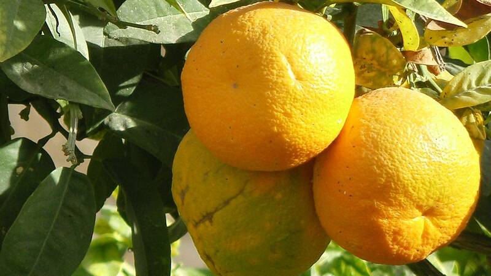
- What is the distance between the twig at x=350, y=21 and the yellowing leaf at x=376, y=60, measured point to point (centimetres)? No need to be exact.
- 3 cm
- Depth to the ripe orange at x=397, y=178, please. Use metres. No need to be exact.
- 0.50 m
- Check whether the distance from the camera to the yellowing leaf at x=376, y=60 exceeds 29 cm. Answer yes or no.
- Yes
